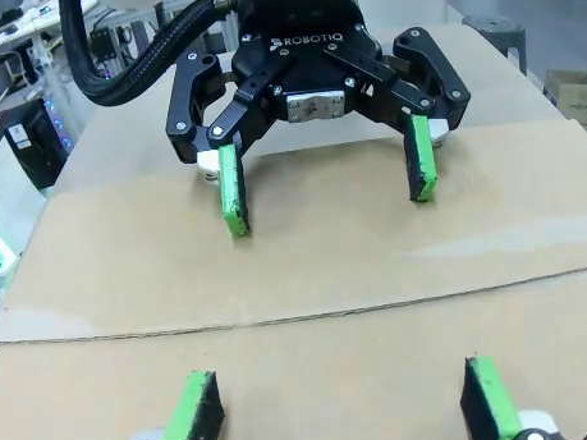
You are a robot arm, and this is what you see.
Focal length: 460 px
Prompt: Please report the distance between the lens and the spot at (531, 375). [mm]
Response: The depth is 133 mm.

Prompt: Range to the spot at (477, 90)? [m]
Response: 0.517 m, roughly.

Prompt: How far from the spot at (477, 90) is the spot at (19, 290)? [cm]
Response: It comes to 51.3 cm.

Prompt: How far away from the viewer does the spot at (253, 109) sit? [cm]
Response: 23.5 cm.

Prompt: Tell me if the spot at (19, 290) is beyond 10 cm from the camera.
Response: yes

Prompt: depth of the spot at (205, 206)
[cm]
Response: It's roughly 24.6 cm from the lens.

